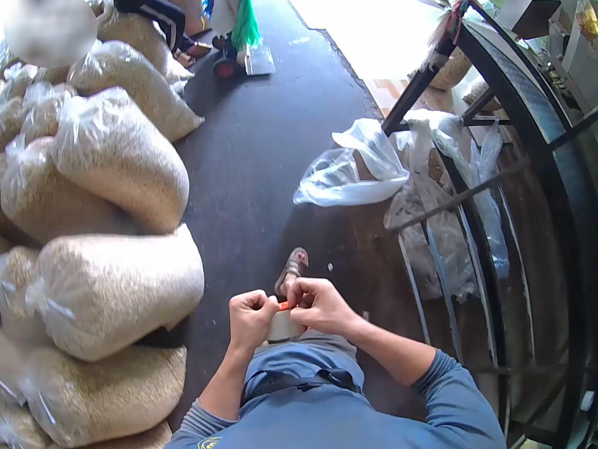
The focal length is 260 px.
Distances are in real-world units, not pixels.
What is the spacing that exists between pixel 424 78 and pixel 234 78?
1.479 m

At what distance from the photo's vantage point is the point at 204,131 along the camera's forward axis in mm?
1739

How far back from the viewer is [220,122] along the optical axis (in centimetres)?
177.0

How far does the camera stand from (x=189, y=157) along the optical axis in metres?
1.654

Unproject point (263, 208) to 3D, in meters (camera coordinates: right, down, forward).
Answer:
(-0.219, -0.101, 1.618)

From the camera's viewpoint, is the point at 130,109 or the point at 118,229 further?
the point at 118,229

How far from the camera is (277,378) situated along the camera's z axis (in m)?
0.485

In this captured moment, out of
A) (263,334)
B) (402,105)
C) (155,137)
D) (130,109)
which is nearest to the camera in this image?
(263,334)

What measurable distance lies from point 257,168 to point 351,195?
63.8cm

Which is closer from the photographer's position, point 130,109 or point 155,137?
point 130,109

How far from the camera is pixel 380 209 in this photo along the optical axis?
1.750 m

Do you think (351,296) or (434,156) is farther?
(434,156)

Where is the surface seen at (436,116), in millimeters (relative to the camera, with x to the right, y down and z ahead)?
(1055, -810, 1666)

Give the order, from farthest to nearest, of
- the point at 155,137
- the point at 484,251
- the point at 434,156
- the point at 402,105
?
the point at 434,156 > the point at 484,251 > the point at 402,105 > the point at 155,137

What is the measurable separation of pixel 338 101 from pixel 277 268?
138.5 centimetres

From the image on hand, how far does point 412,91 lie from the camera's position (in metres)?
1.216

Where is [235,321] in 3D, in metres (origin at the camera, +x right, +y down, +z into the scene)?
(-0.104, 0.161, 0.404)

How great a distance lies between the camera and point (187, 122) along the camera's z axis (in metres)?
1.625

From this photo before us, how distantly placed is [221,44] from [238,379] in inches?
98.34

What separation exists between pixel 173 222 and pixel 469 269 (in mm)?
2035

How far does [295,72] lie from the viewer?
6.566 ft

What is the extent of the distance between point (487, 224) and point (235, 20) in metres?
2.452

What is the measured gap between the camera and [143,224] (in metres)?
1.287
